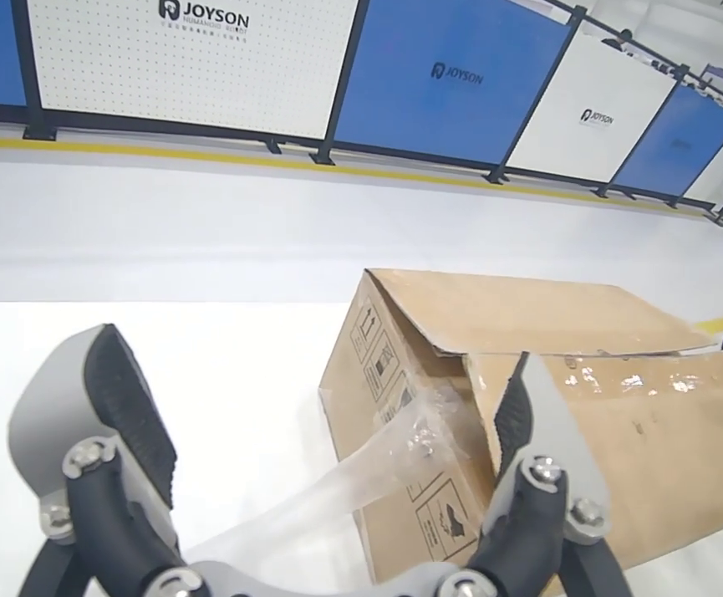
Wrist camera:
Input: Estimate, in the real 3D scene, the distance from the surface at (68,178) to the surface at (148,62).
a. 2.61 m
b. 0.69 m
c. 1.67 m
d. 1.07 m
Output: b
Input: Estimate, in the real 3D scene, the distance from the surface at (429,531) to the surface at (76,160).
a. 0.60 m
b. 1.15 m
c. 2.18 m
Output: c
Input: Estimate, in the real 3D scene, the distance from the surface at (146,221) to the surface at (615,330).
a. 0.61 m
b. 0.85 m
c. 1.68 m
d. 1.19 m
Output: c
